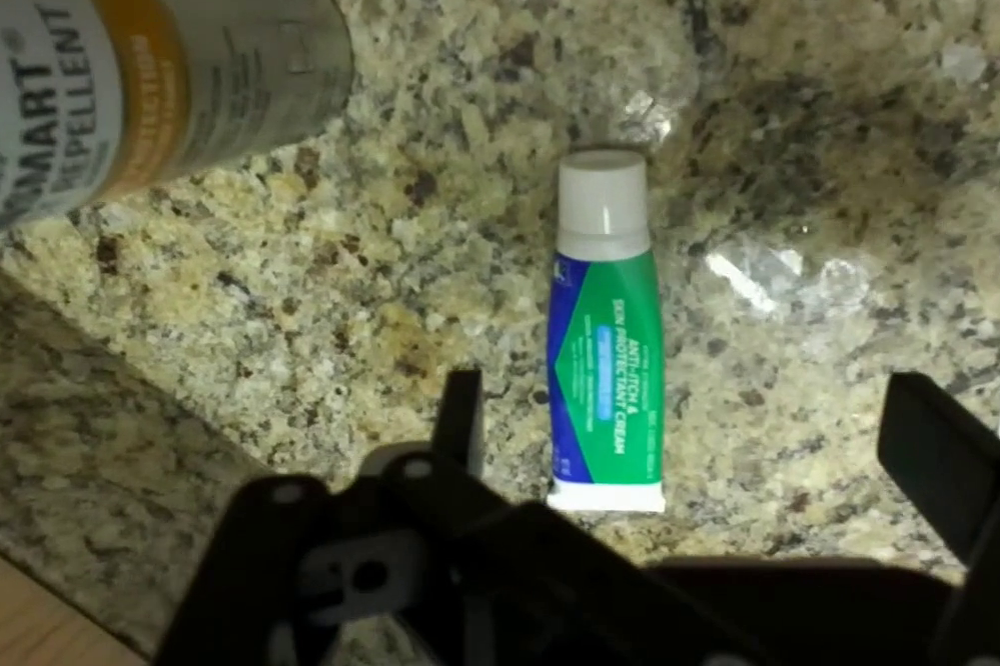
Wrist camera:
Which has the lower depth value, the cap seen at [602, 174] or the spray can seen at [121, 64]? spray can
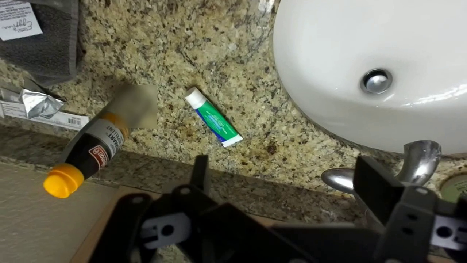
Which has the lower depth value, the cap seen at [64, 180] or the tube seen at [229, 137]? cap
